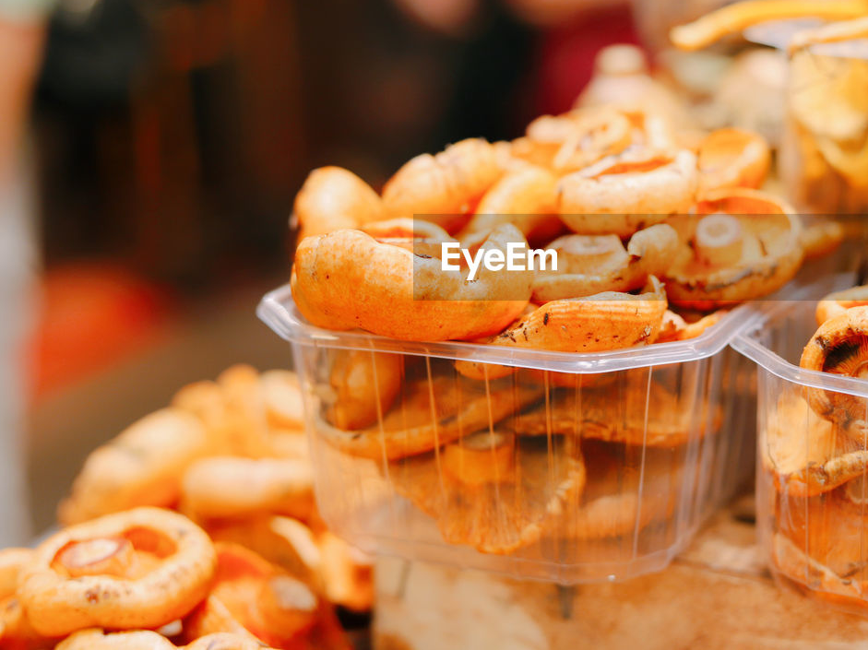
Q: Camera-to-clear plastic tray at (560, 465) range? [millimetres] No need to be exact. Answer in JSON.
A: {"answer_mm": 412}
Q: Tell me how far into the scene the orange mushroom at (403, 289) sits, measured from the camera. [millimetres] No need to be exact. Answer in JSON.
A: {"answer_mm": 380}
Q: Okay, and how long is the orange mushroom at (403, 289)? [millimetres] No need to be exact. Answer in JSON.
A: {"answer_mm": 70}
